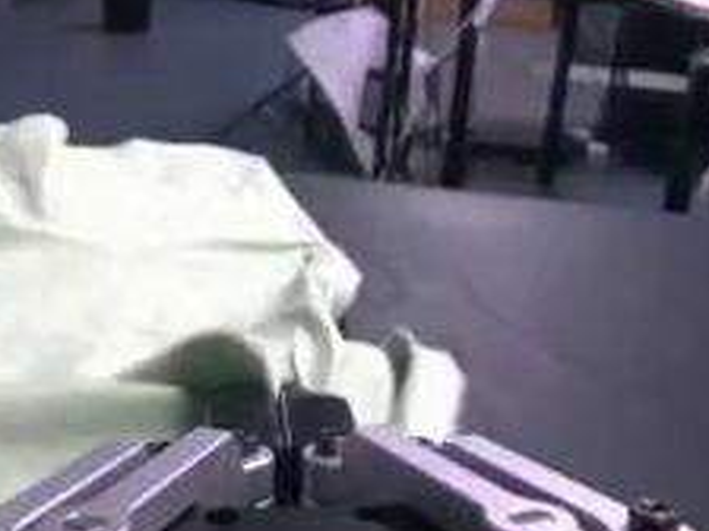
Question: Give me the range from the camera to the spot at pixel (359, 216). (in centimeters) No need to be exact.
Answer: The distance from the camera to the spot at pixel (359, 216) is 50cm.

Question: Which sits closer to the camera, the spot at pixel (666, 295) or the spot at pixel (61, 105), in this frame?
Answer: Of the spot at pixel (666, 295) and the spot at pixel (61, 105), the lower depth value goes to the spot at pixel (666, 295).

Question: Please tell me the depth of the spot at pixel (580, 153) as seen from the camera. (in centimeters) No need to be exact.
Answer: The spot at pixel (580, 153) appears at a camera distance of 377cm.

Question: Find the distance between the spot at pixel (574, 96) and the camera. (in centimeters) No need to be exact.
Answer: Relative to the camera, the spot at pixel (574, 96) sits at a depth of 412cm.

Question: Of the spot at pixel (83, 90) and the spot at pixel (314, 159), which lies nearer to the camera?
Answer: Looking at the spot at pixel (83, 90) and the spot at pixel (314, 159), what sits nearer the lens is the spot at pixel (314, 159).

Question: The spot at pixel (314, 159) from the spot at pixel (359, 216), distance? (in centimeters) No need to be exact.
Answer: A string stretched from the spot at pixel (314, 159) to the spot at pixel (359, 216) would measure 291cm.

